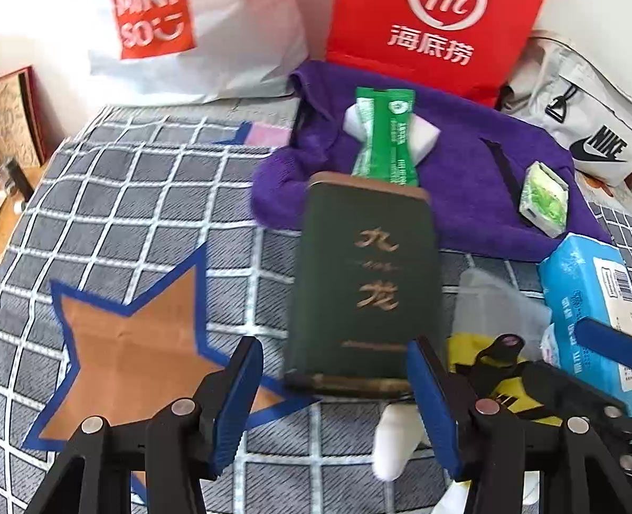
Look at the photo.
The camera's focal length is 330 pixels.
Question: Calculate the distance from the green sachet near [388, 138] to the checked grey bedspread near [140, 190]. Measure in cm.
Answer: approx. 21.4 cm

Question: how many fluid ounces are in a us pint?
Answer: there are 16 us fluid ounces in a us pint.

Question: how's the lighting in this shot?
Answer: bright and fairly even

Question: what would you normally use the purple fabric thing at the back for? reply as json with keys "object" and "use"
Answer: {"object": "towel", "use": "drying things off"}

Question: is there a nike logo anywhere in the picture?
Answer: yes, on the white bag

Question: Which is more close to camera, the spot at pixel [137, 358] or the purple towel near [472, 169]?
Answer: the spot at pixel [137, 358]

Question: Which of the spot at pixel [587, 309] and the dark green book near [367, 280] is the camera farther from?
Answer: the spot at pixel [587, 309]

